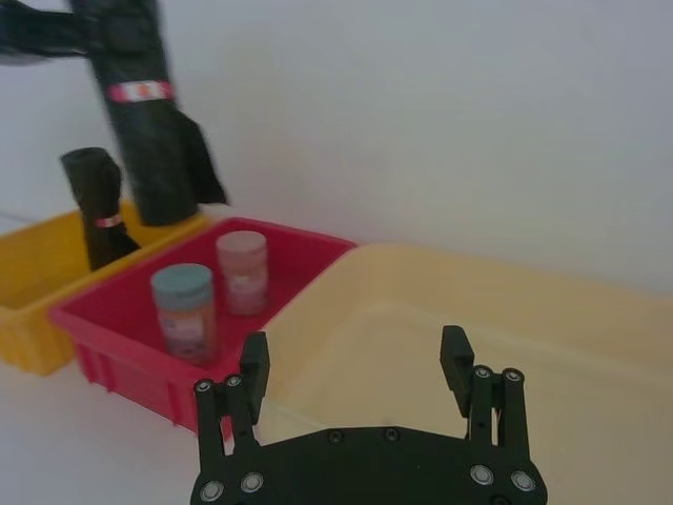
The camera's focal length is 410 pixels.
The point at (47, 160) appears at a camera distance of 613 mm.
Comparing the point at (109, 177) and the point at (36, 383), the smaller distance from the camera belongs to the point at (36, 383).
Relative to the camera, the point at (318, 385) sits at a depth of 362 mm.
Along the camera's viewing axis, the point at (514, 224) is 404 mm out.
